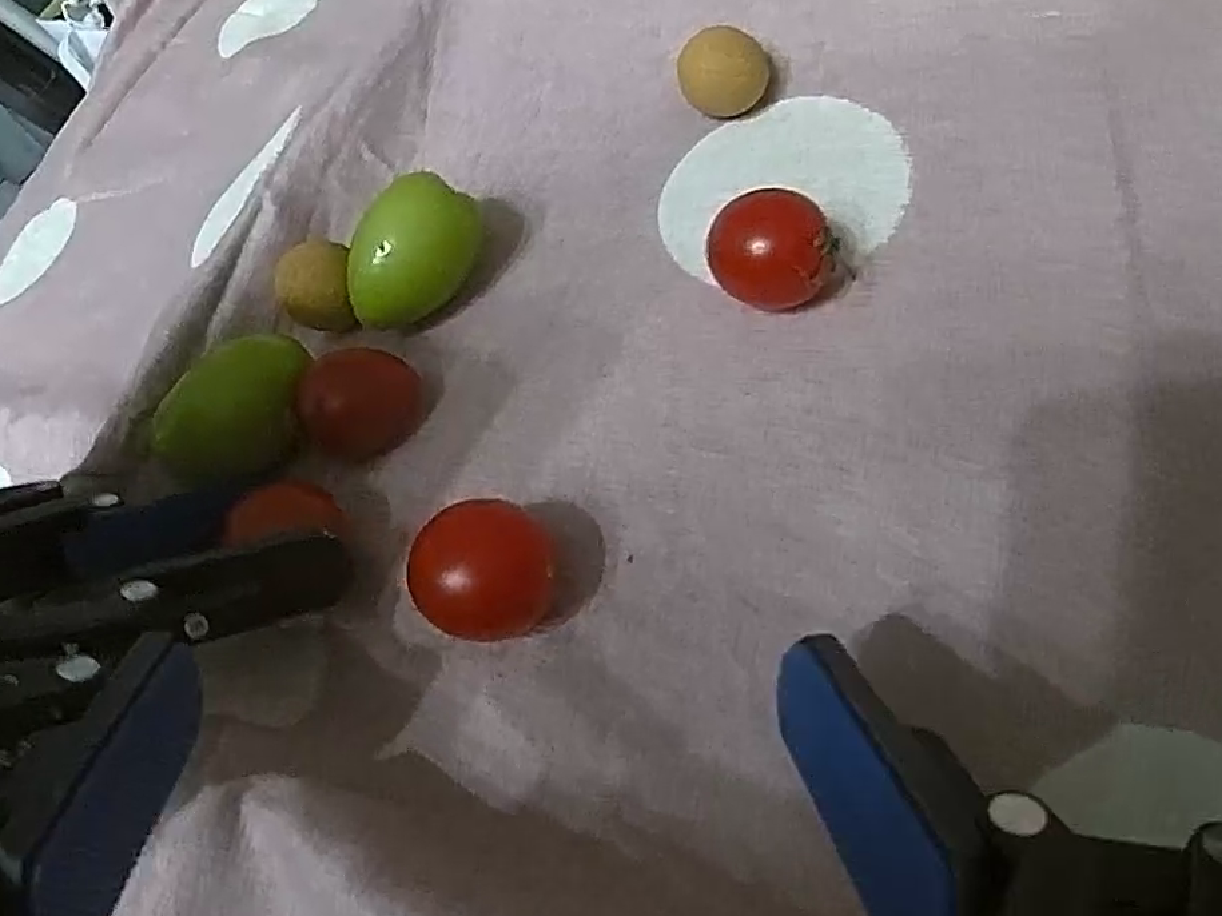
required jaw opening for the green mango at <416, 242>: 33 mm
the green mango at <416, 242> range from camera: 211 mm
